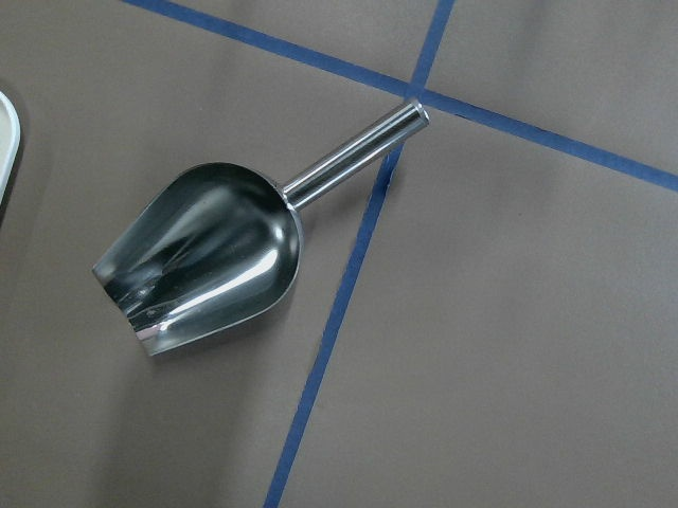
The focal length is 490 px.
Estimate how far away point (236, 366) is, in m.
0.341
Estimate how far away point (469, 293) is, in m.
0.336
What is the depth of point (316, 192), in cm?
29.0
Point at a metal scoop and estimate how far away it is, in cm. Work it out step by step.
Position in the image: (206, 259)
Edges: (123, 311), (421, 107)
Apparent span = sqrt((421 - 123)^2 + (311 - 107)^2) = 361 px
Actual span ≈ 22.8 cm
Depth = focal length * actual span / apparent span = 490 * 22.8 / 361 = 30.9 cm
